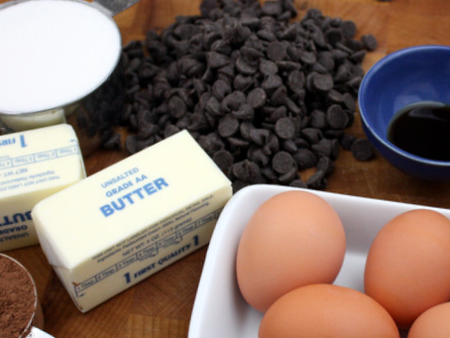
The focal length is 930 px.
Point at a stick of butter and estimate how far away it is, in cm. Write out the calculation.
Location: (132, 219)
Edges: (53, 265), (217, 168)
Apparent size = √((217 − 53)² + (265 − 168)²) = 191 px
Actual size ≈ 8.6 cm
Depth = focal length × actual size / apparent size = 930 × 8.6 / 191 = 41.9 cm
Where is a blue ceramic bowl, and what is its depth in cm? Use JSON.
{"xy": [449, 89], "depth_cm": 49.0}
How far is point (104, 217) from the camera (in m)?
0.414
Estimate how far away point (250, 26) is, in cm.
48.6
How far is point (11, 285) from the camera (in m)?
0.405
